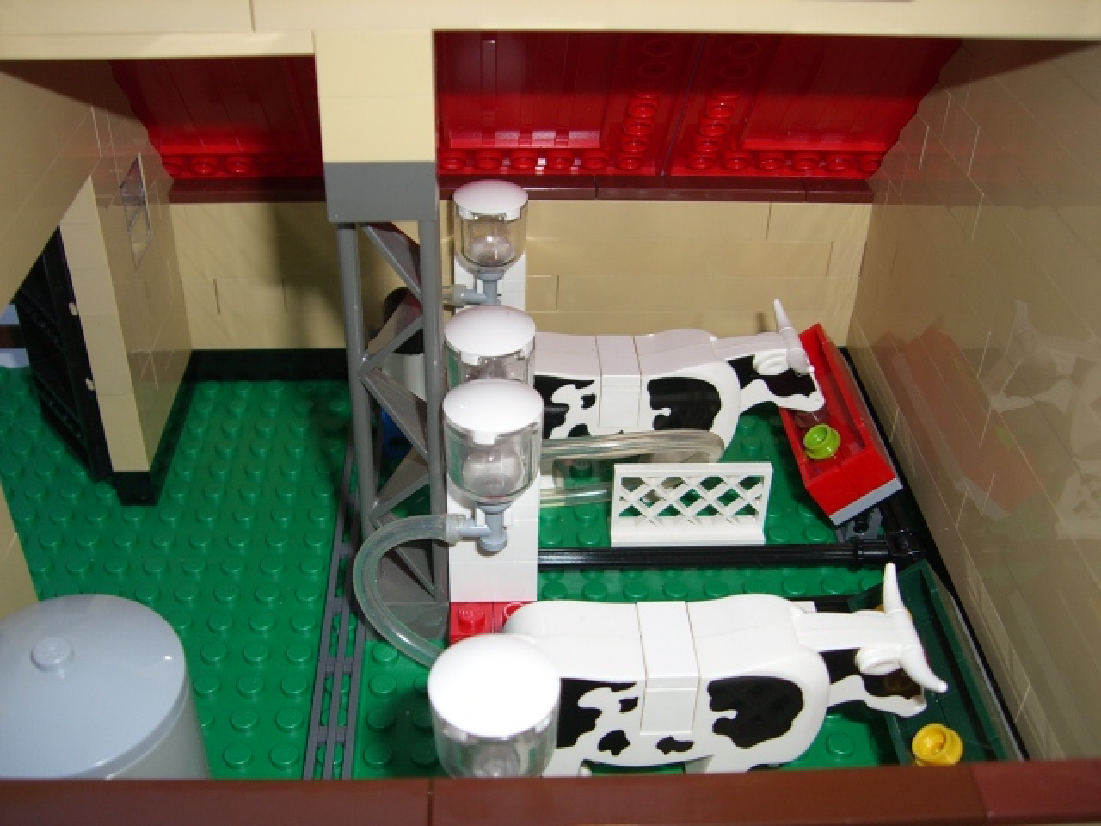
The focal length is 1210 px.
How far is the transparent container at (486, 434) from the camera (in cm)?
19.6
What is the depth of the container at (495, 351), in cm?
21.5
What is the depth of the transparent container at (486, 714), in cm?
14.9
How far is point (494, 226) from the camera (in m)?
0.252
